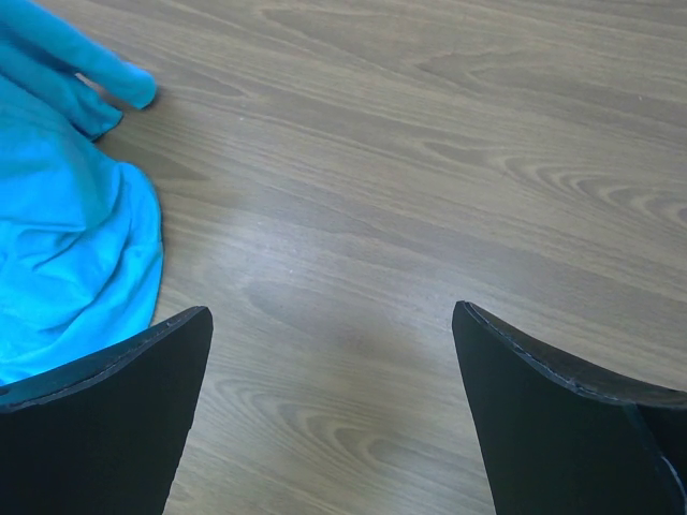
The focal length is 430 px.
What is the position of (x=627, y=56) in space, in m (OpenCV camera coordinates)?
(0.203, -0.147, 0.302)

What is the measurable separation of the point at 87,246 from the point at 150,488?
23.5cm

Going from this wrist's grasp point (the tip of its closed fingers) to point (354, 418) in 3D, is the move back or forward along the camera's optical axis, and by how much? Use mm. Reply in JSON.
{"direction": "forward", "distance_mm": 130}

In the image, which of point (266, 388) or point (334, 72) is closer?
point (266, 388)

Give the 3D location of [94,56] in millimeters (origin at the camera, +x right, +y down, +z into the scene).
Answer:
(-161, -131, 269)

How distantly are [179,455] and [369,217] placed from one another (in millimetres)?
210

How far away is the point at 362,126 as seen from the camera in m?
0.313

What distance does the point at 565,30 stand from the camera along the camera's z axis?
31.0 cm

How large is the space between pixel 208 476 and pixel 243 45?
1.052 ft

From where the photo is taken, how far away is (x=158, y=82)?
1.106 ft

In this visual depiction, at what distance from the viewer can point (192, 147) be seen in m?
0.324

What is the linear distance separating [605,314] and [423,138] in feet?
0.561

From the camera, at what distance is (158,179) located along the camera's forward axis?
32.3 cm

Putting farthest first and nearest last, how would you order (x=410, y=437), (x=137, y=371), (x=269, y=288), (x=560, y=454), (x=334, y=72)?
(x=334, y=72) > (x=269, y=288) > (x=410, y=437) > (x=137, y=371) > (x=560, y=454)

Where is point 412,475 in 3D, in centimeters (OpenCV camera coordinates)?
(4.3, 13.8, 26.9)

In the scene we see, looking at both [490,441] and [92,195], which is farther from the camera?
[92,195]

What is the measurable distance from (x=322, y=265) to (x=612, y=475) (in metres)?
0.245

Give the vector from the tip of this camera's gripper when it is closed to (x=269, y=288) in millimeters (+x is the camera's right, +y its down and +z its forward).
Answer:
(-48, 0, 150)

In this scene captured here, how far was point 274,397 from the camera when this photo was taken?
0.287m

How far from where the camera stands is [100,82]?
28.7cm

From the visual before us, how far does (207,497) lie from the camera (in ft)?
0.918

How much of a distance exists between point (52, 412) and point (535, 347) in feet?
0.324

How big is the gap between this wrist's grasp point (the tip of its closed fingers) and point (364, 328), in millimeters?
143

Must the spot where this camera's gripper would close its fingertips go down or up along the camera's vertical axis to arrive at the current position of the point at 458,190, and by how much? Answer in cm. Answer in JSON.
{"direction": "up", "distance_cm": 6.8}

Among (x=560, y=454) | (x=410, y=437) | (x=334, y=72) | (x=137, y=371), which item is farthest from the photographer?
(x=334, y=72)

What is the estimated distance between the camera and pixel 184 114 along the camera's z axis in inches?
12.99

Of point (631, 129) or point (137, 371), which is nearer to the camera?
point (137, 371)
